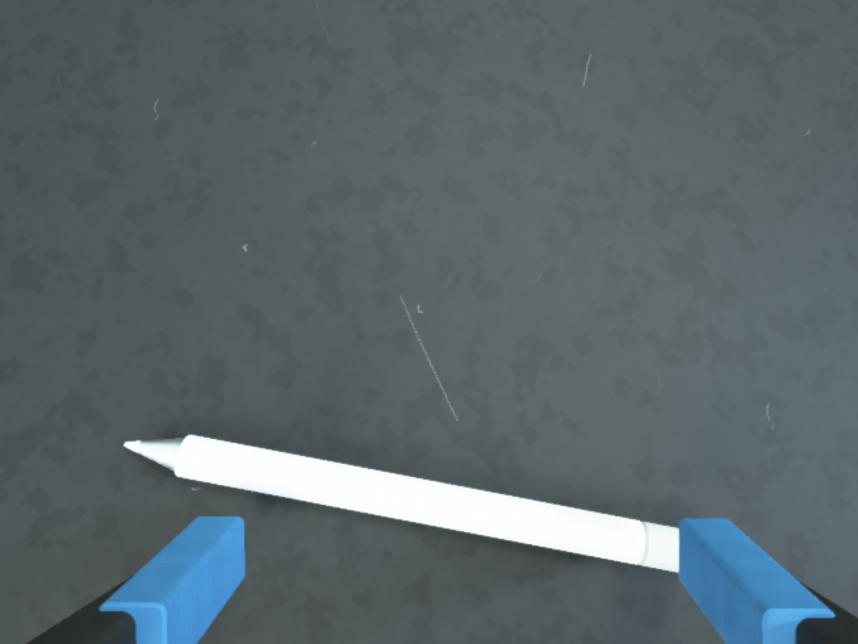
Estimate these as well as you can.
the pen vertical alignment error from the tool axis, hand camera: Up by 0.6 cm
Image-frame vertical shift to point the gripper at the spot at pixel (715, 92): Up
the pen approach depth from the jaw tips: 1.2 cm
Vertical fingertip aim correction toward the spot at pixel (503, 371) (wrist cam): Up
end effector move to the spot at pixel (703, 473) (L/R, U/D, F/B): Right by 6.4 cm, up by 0.8 cm and forward by 2.8 cm
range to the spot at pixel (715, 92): 18.2 cm
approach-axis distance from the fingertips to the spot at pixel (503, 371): 3.1 cm
